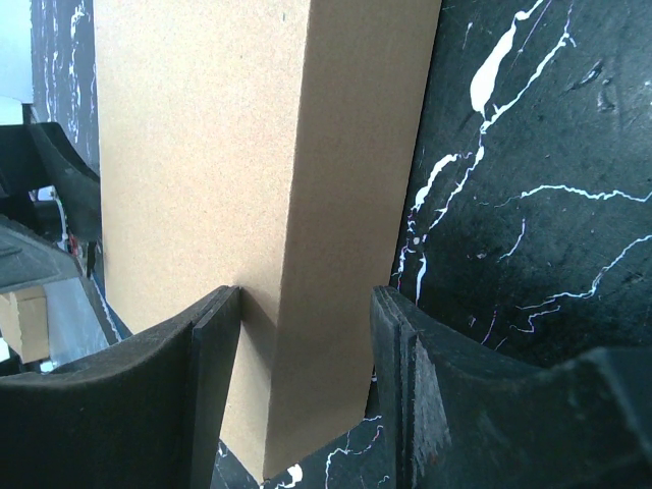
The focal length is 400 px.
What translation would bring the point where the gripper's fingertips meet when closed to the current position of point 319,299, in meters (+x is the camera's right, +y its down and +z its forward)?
(0.005, 0.001, -0.007)

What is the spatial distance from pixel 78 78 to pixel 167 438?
53.3 centimetres

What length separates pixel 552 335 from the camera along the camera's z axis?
129 mm

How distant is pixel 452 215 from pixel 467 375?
3.80 inches

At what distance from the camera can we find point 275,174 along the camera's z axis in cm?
12.4

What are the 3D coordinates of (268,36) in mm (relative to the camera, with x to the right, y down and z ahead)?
(-17, -63, 119)

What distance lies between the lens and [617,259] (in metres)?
0.114

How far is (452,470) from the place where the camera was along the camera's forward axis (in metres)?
0.071

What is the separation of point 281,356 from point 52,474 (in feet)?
0.295

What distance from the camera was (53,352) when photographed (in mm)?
902

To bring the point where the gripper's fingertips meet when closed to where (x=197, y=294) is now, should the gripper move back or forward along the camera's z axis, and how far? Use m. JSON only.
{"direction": "forward", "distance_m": 0.023}

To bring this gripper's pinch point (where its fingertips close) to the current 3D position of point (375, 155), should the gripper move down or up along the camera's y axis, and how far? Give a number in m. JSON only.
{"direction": "up", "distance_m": 0.049}

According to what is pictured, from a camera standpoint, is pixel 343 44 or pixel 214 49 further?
pixel 214 49

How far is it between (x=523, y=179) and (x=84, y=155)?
0.531 meters

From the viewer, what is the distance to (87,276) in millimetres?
555

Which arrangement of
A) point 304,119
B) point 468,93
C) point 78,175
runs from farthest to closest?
point 78,175, point 468,93, point 304,119

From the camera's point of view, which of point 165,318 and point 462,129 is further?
point 165,318

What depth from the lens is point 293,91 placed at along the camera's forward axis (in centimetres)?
11.4

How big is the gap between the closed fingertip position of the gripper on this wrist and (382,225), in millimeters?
40

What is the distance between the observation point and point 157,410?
0.243 ft

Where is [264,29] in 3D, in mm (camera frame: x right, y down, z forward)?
(-19, -66, 120)

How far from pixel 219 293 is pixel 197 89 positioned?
0.261ft

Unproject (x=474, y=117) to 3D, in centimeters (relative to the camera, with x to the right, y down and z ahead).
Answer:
(5.1, -4.5, 13.8)

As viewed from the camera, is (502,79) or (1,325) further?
(1,325)

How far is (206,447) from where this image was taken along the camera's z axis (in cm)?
10.6

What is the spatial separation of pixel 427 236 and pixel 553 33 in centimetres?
7.7

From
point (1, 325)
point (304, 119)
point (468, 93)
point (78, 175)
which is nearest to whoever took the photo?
point (304, 119)
